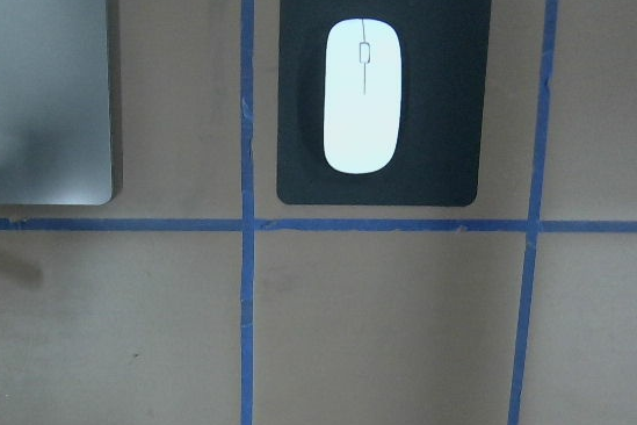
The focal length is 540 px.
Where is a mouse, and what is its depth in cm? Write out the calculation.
Position in the image: (362, 50)
Edge pixels: (360, 173), (365, 19)
Span in pixels = √((365 - 360)² + (173 - 19)²) = 154 px
True span ≈ 11.3 cm
Depth = focal length × true span / span in pixels = 540 × 11.3 / 154 = 39.6 cm
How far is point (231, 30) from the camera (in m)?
0.412
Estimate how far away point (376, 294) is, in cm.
45.6
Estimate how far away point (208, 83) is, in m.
0.418
